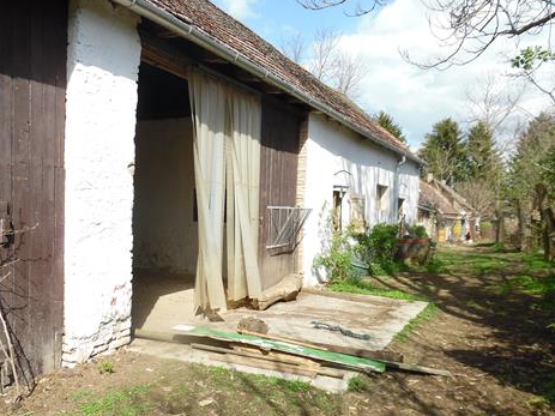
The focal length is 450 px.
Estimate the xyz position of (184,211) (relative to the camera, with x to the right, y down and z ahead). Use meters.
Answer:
(-1.98, 0.08, 9.45)

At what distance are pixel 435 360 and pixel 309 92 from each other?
5.86m

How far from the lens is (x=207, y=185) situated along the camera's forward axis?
6.32 m

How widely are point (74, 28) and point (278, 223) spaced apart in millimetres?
5249

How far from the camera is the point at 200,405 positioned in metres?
3.78

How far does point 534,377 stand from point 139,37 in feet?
18.6

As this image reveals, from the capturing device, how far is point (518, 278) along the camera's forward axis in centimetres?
1190

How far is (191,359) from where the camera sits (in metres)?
4.76

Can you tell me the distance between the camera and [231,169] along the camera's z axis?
6828 millimetres

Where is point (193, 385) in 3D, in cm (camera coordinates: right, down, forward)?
(-79, 167, 415)

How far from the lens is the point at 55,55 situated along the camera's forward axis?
406cm

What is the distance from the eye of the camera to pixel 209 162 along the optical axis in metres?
6.32

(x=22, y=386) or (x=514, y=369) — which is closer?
(x=22, y=386)

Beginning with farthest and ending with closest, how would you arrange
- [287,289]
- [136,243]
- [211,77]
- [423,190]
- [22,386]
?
[423,190]
[136,243]
[287,289]
[211,77]
[22,386]

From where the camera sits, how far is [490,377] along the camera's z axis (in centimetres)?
489

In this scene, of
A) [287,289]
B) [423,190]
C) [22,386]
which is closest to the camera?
[22,386]

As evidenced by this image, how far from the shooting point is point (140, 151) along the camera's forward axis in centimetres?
981

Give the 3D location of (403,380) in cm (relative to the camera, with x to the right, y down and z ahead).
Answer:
(130, 179, 465)

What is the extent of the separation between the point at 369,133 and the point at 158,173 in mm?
5195

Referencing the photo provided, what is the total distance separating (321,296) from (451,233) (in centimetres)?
2902

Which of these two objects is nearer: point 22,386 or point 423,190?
point 22,386

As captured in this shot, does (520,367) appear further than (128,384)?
Yes

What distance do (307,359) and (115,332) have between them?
80.7 inches
